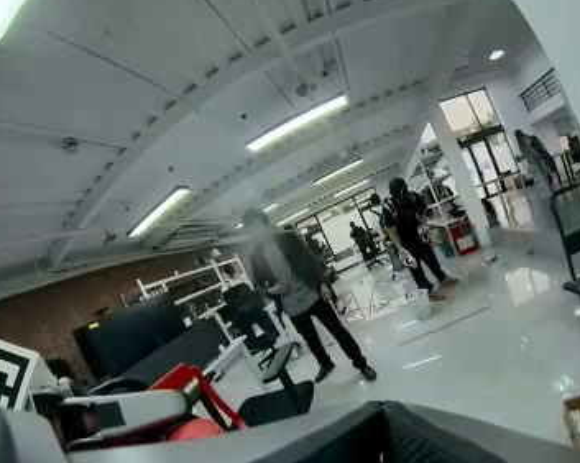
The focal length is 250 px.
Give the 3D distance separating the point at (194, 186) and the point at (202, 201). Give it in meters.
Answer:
approx. 0.439 m
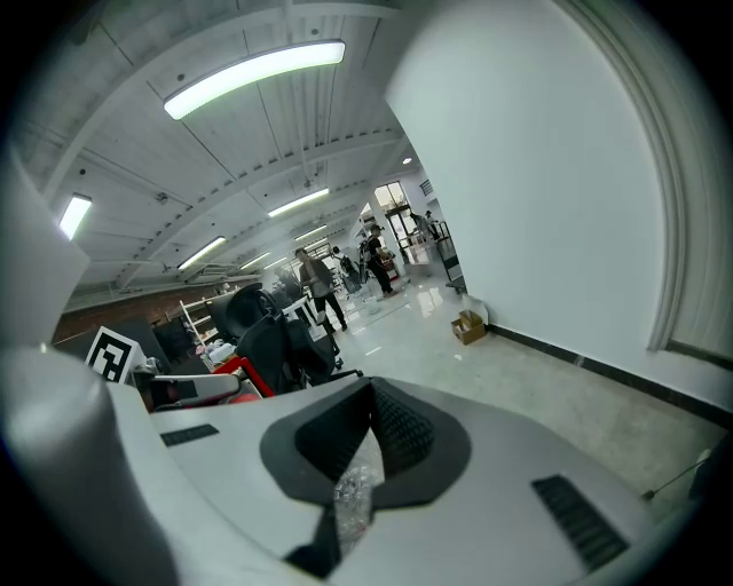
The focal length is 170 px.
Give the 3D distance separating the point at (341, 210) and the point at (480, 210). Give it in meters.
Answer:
approx. 4.806 m
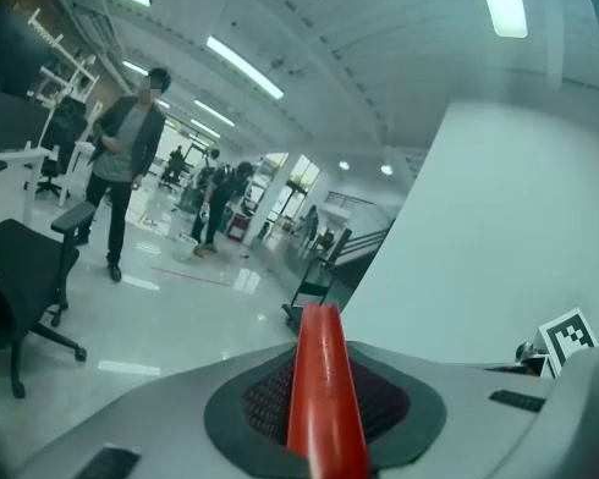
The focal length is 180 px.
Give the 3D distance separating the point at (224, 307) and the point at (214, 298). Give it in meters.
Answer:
approx. 0.149 m
